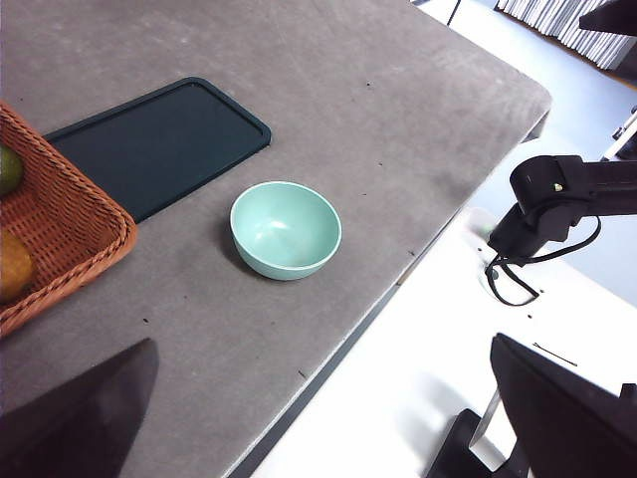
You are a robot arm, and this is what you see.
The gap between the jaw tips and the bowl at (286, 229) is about 42 cm.
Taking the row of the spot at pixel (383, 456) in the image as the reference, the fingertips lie above it.
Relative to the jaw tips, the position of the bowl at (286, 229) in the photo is higher.
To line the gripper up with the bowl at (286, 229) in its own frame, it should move 5 cm to the left and 11 cm down.
